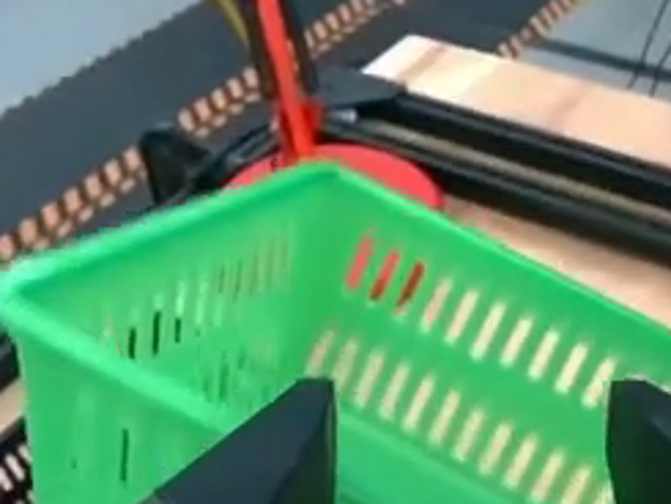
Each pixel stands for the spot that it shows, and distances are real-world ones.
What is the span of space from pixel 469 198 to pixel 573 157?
0.070m

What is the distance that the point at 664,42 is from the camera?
2.265m

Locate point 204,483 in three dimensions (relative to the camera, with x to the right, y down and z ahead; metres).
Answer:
(-0.011, 0.020, 0.076)

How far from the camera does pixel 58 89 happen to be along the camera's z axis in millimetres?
2311

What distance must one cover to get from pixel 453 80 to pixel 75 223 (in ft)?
4.500

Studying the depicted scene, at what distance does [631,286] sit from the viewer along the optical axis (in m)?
0.488

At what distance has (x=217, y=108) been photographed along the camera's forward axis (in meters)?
2.155

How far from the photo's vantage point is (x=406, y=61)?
0.681 metres

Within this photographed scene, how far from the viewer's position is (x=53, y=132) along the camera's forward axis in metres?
2.159

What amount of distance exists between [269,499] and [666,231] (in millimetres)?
463

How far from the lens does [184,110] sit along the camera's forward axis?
7.083 ft

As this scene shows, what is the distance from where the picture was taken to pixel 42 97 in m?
2.293

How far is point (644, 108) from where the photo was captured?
1.977ft

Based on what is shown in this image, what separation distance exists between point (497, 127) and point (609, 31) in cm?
191.0

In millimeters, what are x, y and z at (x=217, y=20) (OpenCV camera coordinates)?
(-326, -649, 2533)

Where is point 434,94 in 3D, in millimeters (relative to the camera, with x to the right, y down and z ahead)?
(72, -113, 640)
